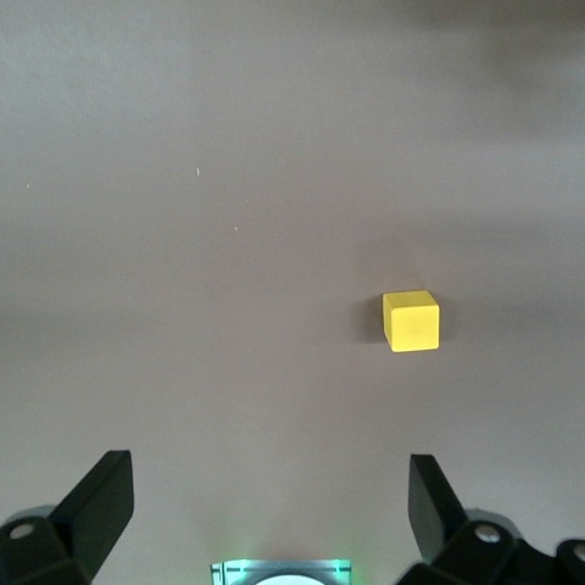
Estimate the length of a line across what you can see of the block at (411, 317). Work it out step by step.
True size ≈ 6.4 cm
Endpoints: (409, 292), (414, 351)
Size in the image = √((414 - 409)² + (351 - 292)²) = 59 px
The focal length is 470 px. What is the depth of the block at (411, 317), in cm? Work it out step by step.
Depth = focal length · true size / size in the image = 470 · 6.4 / 59 = 51.0 cm
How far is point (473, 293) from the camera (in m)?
0.520
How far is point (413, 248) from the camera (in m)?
0.502
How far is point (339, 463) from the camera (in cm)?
59.6
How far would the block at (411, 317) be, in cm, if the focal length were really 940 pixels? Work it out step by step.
Depth = focal length · true size / size in the image = 940 · 6.4 / 59 = 102.0 cm
